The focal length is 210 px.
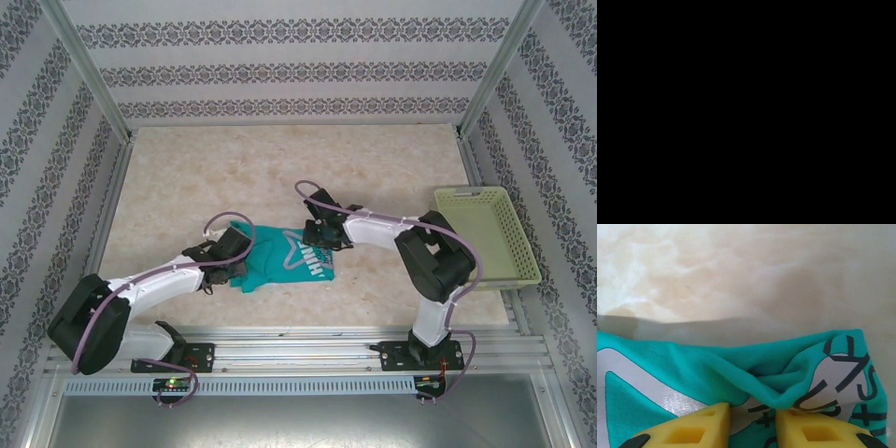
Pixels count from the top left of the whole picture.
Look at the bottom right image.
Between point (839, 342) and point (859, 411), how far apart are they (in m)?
0.026

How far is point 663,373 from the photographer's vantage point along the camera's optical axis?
9.8 cm

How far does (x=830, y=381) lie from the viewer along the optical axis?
7.2cm

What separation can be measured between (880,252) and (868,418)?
61 mm

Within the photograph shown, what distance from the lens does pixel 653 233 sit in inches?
4.14

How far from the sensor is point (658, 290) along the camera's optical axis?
109 millimetres

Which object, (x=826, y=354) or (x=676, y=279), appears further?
(x=676, y=279)

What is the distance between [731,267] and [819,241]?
39 mm

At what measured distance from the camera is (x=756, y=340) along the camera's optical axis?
9.5cm

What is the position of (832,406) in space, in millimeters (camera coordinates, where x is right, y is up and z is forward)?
(31, -25, 72)

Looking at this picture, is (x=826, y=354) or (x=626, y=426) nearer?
(x=826, y=354)

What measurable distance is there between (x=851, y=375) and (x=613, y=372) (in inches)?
4.30

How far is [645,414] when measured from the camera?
3.94 inches

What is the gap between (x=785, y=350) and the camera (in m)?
0.084

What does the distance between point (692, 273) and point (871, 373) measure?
3.49 inches

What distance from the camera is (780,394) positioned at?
80mm

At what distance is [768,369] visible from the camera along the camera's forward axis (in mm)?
88

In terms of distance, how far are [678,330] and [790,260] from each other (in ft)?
0.213

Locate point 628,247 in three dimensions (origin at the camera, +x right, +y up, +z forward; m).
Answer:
(-0.063, 0.048, 0.112)

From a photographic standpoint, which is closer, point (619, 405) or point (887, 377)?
point (887, 377)

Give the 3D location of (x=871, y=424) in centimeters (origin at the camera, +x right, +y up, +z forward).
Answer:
(4.6, -3.2, 7.4)
